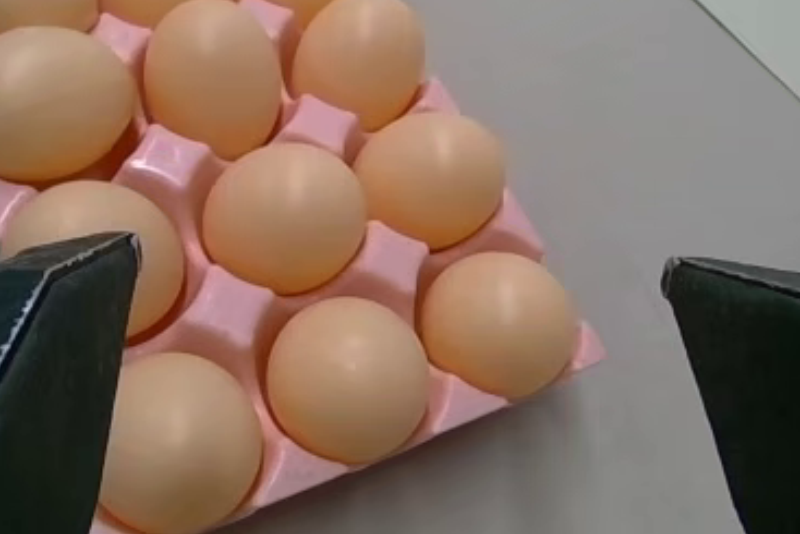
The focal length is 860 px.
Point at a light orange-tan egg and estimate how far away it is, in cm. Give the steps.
Pixel: (284, 210)
Endpoints: (216, 181), (356, 251)
Apparent size = sqrt((356 - 216)**2 + (251 - 181)**2) = 157 px
Physical size ~ 4.1 cm
Depth = focal length * physical size / apparent size = 860 * 4.1 / 157 = 22.5 cm
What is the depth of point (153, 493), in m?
0.180
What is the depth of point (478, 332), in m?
0.216
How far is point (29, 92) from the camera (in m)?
0.216
